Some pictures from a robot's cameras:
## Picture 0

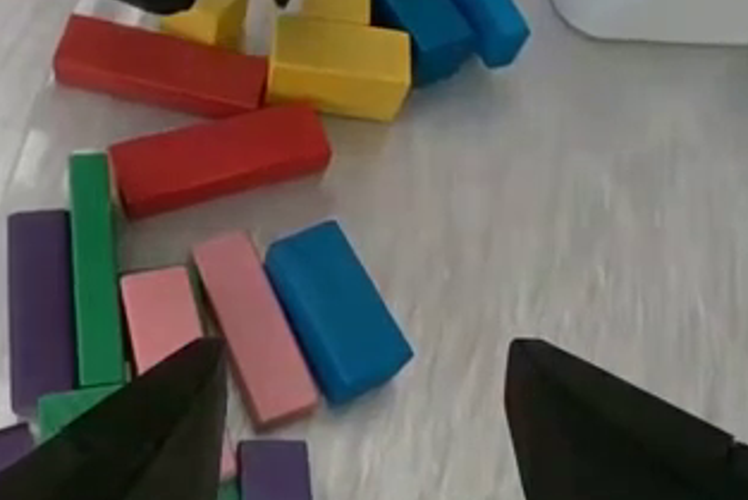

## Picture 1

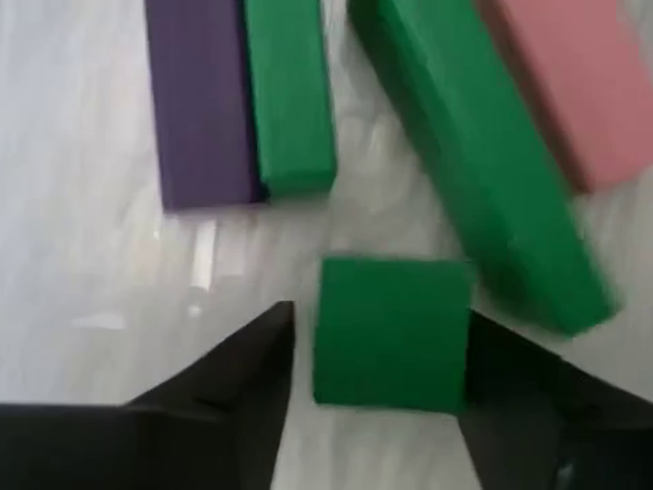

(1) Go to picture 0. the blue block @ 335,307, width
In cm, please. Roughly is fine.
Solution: Somewhere near 3cm.
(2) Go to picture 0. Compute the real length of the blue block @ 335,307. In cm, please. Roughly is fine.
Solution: It comes to about 6cm.
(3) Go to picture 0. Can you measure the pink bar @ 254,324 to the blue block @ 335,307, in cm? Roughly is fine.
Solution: Approximately 3cm.
